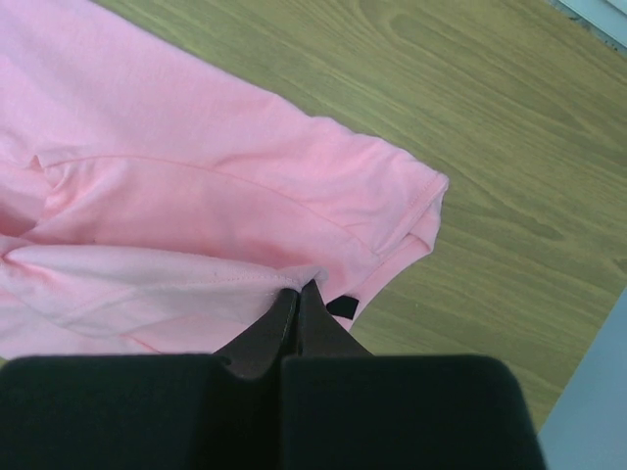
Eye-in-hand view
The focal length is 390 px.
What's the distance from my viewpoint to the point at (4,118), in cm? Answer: ~22.1 cm
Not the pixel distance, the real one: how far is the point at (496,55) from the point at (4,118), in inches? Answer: ~12.2 in
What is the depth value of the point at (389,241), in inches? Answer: ~10.1 in
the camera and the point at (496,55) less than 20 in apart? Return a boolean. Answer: True
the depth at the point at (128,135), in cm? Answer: ~23.6 cm
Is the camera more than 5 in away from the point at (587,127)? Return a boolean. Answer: True
